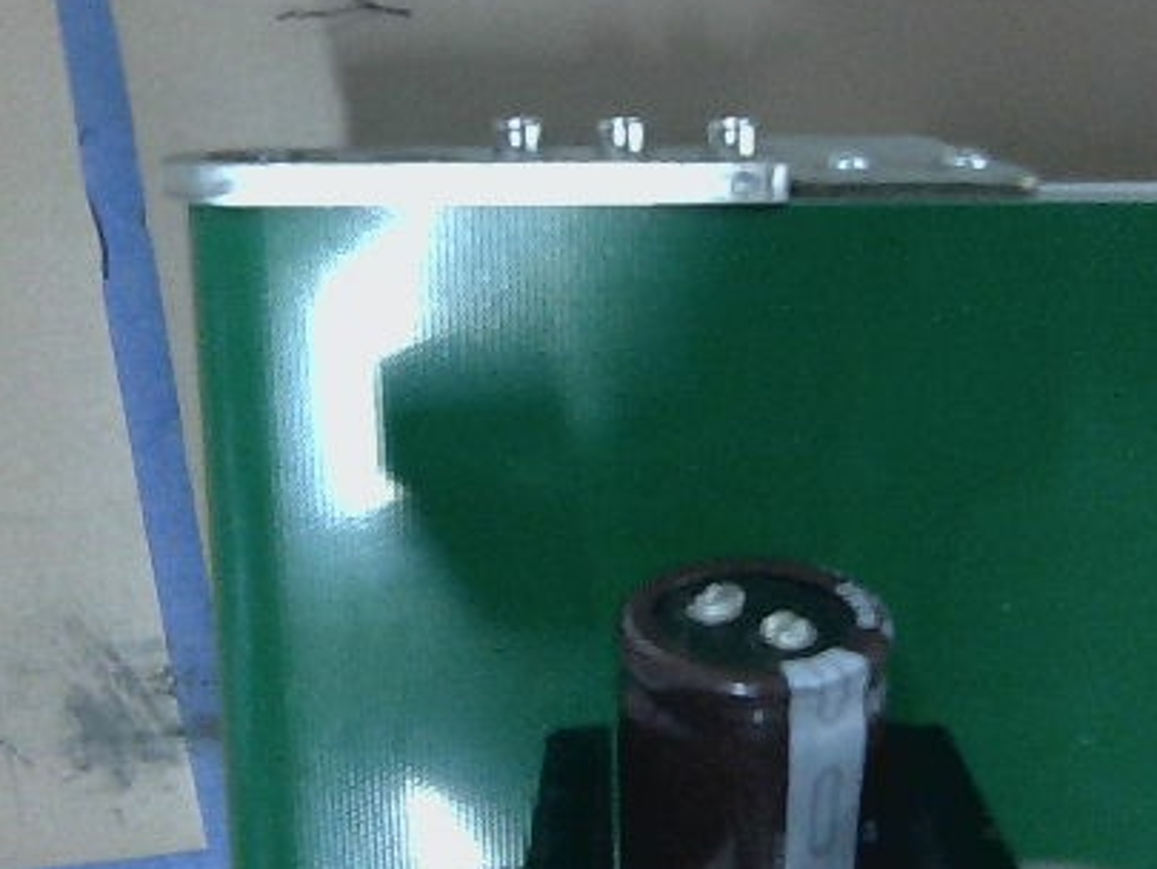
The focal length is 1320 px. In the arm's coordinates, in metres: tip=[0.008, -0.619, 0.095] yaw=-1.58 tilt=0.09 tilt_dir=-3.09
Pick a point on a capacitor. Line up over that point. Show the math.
Capacitor: at (755, 787)
Where the gripper would land: (744, 808)
Offset right in the picture ≈ 0.000 m
Offset up in the picture ≈ 0.016 m
Picture right, in the arm's axes = (cos(yaw), sin(yaw)) = (cos(-1.58), sin(-1.58)) = (-0.009, -1.000)
Picture up, in the arm's axes = (-sin(yaw), cos(yaw)) = (1.000, -0.009)
Move = offset right · picture right + offset up · picture up = 0.000 · (-0.009, -1.000) + 0.016 · (1.000, -0.009) = (0.016, 0.000) m
New position = tip + move = (0.008, -0.619) + (0.016, 0.000) = (0.024, -0.619) m
Length of the move = √(0.016² + 0.000²) = 0.016 m
Lined up before moving (within 0.02 m)? 0.016 < 0.02, so yes
